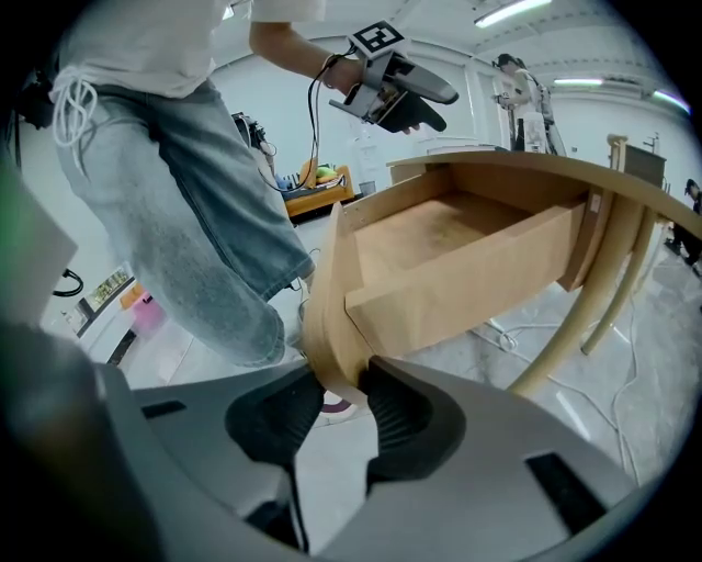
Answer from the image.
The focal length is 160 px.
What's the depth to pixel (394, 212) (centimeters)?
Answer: Roughly 39.4 cm from the viewpoint.
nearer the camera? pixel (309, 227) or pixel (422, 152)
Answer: Going with pixel (309, 227).
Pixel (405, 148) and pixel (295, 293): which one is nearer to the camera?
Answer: Pixel (295, 293) is the nearer one.
